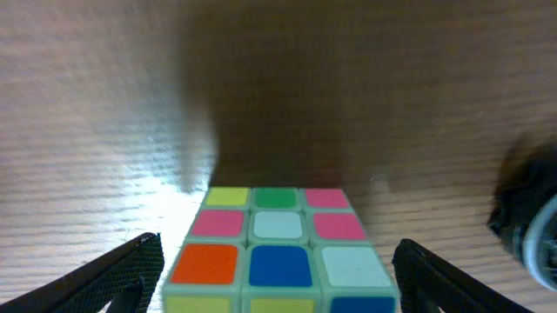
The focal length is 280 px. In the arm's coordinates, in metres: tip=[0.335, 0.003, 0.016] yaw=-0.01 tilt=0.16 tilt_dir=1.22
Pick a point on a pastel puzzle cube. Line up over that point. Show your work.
Pastel puzzle cube: at (277, 227)
Going straight down, the gripper lands at: (272, 217)
Gap right in the picture ≈ 0.000 m
Gap up in the picture ≈ 0.014 m, ignoring height (the point only appears below the landing spot because of the viewpoint)
Picture right, in the arm's axes = (cos(yaw), sin(yaw)) = (cos(-0.01), sin(-0.01)) = (1.000, -0.010)
Picture up, in the arm's axes = (-sin(yaw), cos(yaw)) = (0.010, 1.000)
Move = gap right × picture right + gap up × picture up = 0.000 × (1.000, -0.010) + 0.014 × (0.010, 1.000) = (0.000, 0.014) m
Target = tip + move = (0.335, 0.003) + (0.000, 0.014) = (0.335, 0.017) m
Distance to move = √(0.000² + 0.014²) = 0.014 m
Lined up to begin with (within 0.02 m)? 0.014 < 0.02, so yes
